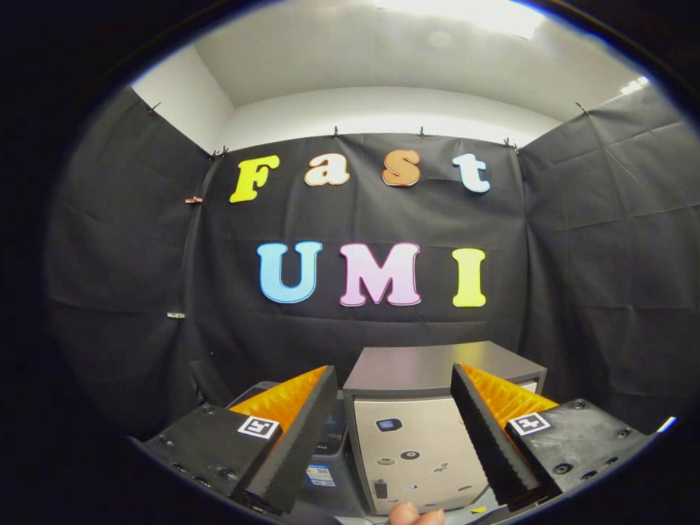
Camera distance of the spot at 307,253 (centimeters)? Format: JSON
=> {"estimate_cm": 109.6}
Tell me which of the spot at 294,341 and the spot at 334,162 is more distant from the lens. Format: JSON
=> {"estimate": "spot at 334,162"}
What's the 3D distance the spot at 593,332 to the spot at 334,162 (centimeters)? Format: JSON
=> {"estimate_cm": 151.1}
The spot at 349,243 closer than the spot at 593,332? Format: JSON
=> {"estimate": false}
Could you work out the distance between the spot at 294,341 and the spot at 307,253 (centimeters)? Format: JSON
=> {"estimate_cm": 46.5}
